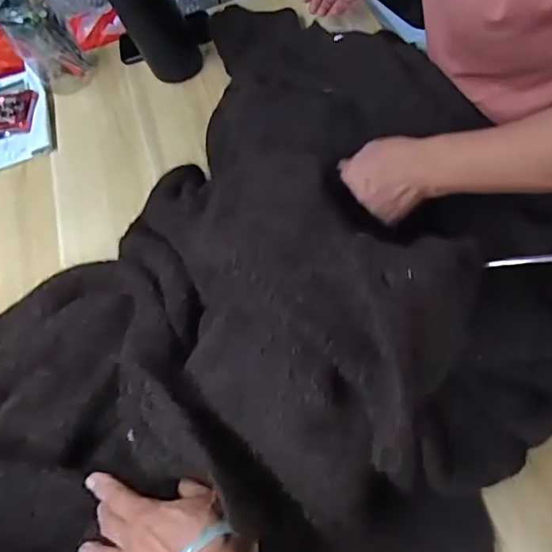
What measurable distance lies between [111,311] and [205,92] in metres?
0.364

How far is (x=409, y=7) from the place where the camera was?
777 millimetres

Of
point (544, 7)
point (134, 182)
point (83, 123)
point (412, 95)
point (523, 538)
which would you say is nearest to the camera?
point (544, 7)

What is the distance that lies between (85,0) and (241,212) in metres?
0.822

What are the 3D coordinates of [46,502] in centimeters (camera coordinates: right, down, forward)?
(-19.0, 18.9, 51.1)

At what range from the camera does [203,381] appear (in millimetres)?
450

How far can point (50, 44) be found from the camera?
0.771 meters

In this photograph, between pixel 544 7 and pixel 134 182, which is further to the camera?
pixel 134 182

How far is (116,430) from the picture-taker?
566mm

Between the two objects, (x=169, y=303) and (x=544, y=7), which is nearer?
(x=544, y=7)

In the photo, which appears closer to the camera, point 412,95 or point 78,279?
point 412,95

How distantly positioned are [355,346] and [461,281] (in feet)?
0.320

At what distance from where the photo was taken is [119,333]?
59.6 centimetres

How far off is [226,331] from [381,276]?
15.7 centimetres

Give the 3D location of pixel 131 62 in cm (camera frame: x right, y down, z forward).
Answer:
(-23.1, -35.2, 82.8)

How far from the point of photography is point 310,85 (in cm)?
59.7

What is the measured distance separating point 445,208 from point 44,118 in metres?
0.628

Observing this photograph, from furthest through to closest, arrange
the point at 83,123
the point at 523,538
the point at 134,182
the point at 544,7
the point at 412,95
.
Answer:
the point at 83,123, the point at 134,182, the point at 412,95, the point at 523,538, the point at 544,7

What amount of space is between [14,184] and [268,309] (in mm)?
545

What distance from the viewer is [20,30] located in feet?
2.430

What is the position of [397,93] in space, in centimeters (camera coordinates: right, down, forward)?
(13.4, -20.3, 51.5)

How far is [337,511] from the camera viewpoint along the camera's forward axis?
424 millimetres

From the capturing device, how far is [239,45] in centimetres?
74.2
